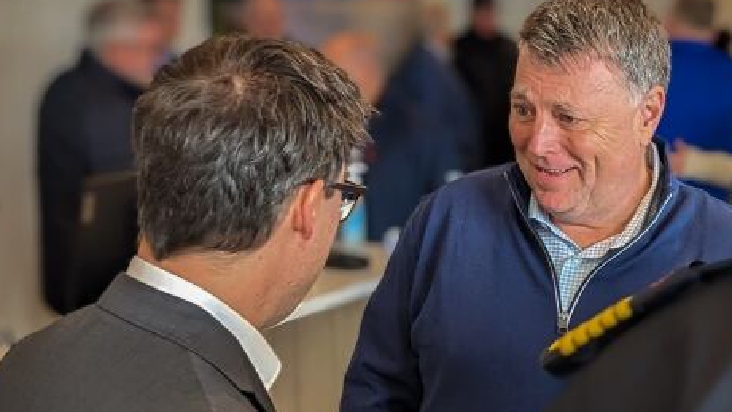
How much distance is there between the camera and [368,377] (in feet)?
5.80

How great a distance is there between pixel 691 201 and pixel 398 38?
5971mm

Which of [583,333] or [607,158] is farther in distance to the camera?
[607,158]

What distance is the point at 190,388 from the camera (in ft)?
3.82

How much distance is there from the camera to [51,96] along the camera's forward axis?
4373mm

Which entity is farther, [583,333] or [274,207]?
[274,207]

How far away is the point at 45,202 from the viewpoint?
4326 millimetres

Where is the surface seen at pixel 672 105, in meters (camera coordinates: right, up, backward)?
(0.92, 0.30, -3.71)

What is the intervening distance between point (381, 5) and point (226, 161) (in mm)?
6279

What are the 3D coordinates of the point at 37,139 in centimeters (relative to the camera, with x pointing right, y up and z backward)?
(-113, 23, -441)

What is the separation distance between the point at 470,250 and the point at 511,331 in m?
0.13

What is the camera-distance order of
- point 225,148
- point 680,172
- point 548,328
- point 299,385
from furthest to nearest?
point 680,172, point 299,385, point 548,328, point 225,148

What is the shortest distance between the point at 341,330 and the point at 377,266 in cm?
52

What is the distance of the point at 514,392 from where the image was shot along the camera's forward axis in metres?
1.60

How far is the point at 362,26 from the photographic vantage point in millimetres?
7285

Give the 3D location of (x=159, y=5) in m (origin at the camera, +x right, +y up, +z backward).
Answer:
(-0.86, 0.84, -5.35)

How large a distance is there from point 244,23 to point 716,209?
458 centimetres

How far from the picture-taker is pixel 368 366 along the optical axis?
1.77 metres

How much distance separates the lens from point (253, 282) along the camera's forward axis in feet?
4.25

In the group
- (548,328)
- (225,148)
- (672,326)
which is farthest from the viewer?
(548,328)

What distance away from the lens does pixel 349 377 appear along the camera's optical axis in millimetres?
1799

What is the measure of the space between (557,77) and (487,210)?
0.21 m

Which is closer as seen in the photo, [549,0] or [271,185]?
[271,185]
